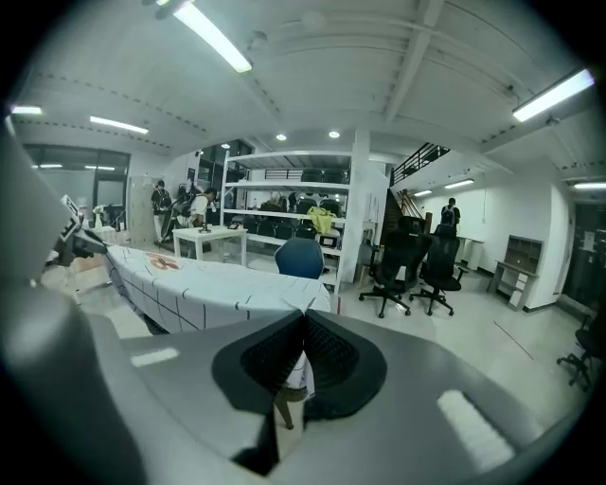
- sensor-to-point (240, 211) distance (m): 1.99
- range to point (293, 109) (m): 1.93
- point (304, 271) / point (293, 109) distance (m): 2.59
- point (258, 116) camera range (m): 2.08
